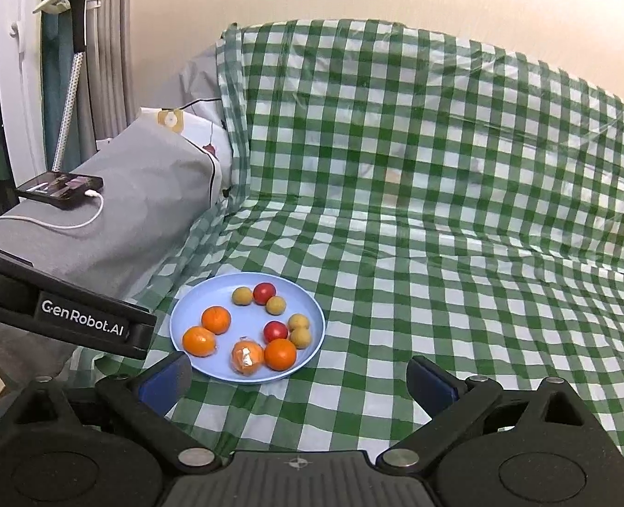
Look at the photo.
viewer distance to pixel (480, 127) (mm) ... 641
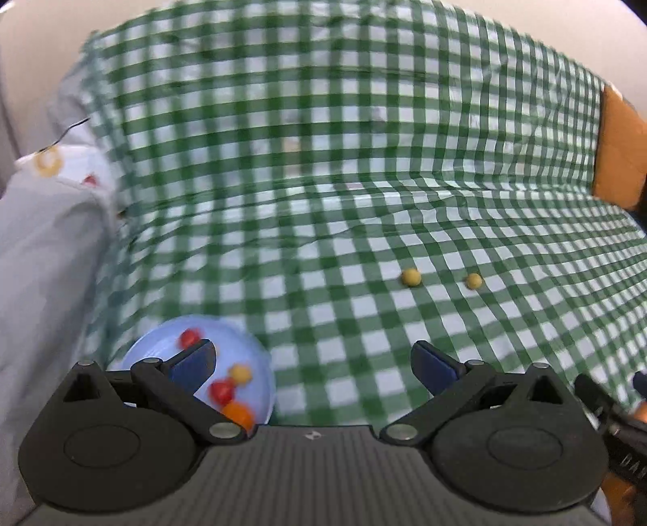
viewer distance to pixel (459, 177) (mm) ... 628
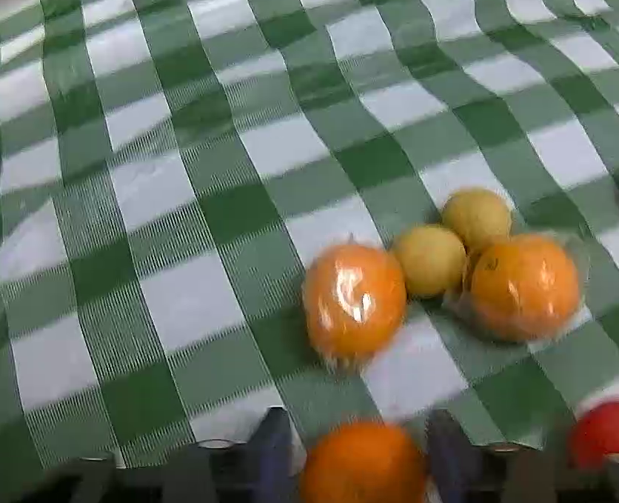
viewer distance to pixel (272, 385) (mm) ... 180
